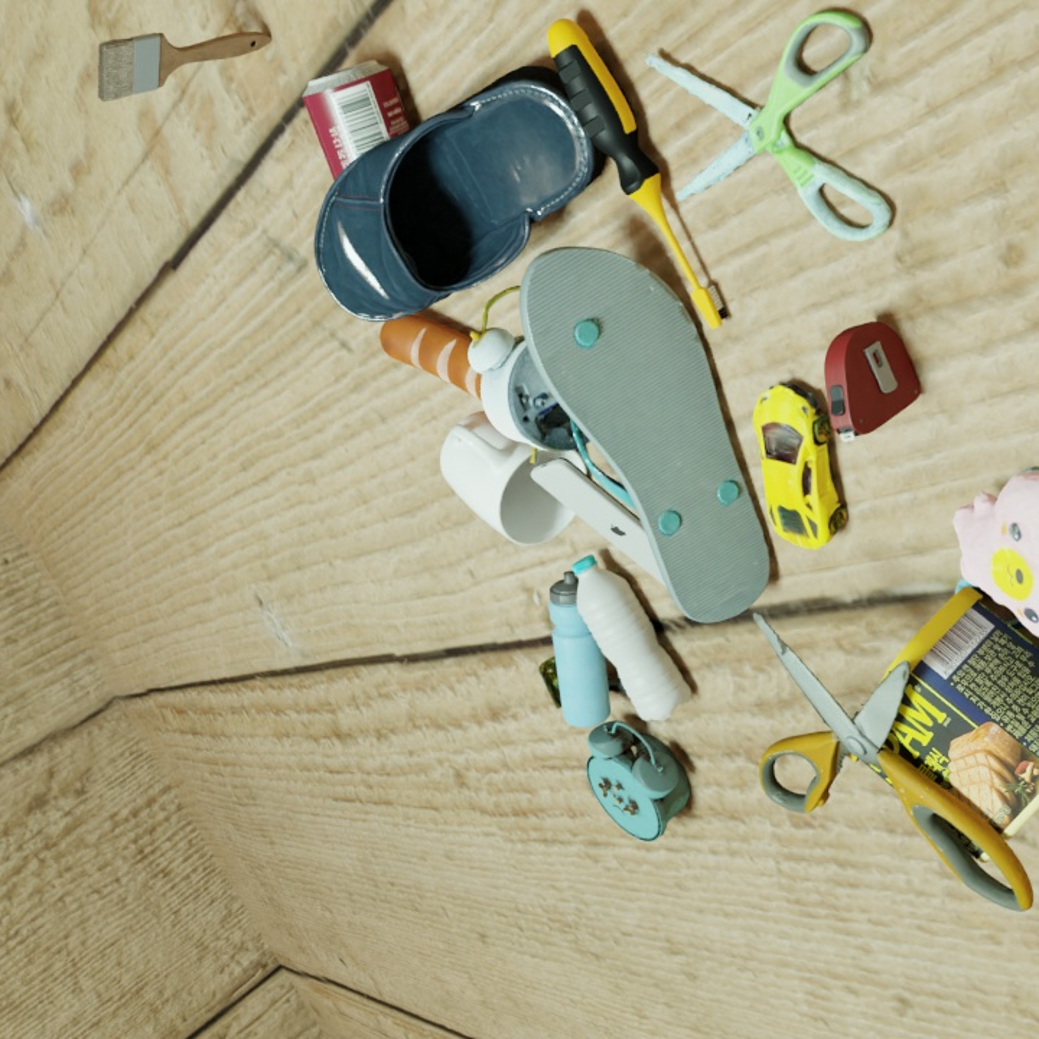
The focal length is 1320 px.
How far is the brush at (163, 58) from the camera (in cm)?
97.0
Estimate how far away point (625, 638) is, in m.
0.997
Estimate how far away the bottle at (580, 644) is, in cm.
106.9
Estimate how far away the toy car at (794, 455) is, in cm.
79.6
